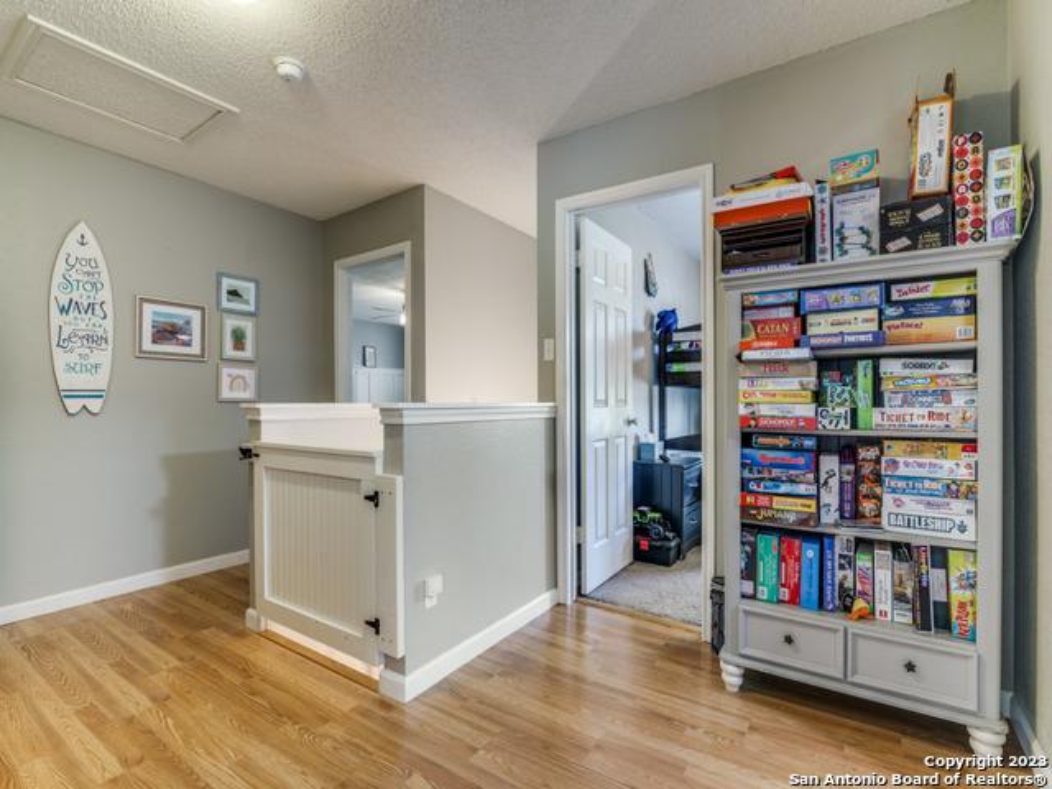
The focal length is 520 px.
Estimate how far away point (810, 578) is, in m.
1.785
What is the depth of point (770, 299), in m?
1.849
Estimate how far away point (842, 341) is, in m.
1.709
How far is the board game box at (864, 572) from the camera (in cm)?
171.9
